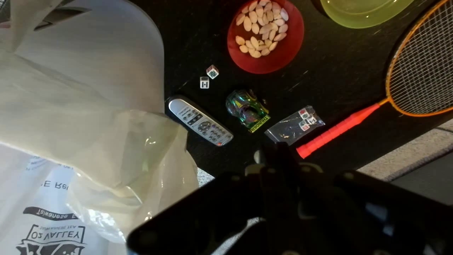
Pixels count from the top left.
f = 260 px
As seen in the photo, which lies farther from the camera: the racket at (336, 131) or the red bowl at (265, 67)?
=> racket
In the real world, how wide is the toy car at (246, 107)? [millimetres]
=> 53
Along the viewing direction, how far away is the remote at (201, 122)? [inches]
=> 21.0
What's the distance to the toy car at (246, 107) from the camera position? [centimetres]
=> 49.3
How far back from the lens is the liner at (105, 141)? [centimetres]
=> 15.8
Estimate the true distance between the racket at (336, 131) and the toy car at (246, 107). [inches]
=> 9.4
